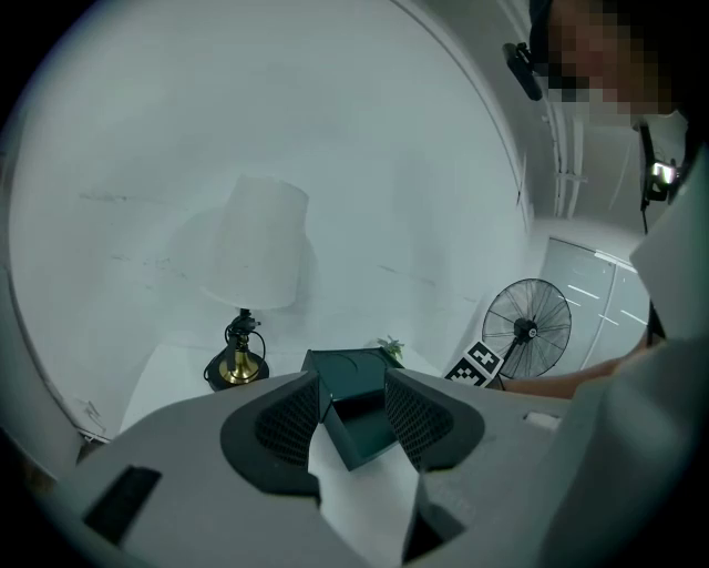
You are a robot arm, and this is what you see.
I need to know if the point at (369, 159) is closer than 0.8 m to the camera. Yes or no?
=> Yes.
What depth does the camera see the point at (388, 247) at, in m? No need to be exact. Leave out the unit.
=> 0.50
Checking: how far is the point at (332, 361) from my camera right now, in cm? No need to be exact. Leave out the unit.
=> 38
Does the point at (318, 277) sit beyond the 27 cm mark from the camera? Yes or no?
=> Yes.
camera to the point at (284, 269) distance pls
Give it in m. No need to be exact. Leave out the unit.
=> 0.22
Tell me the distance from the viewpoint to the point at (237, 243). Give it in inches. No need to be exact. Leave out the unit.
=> 7
